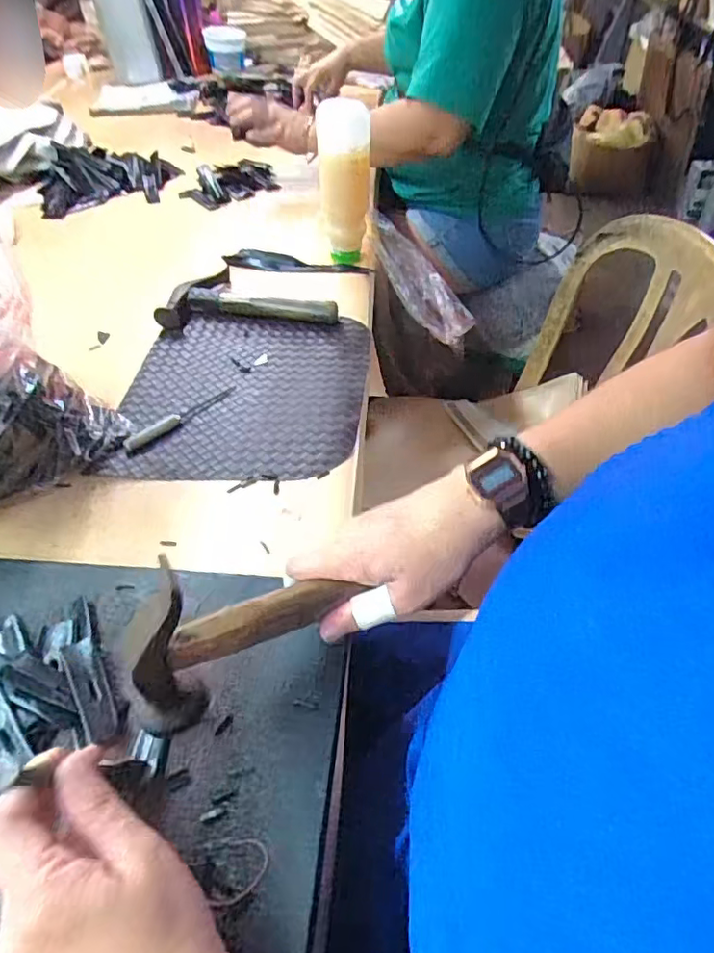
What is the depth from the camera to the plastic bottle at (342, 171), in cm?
70.6
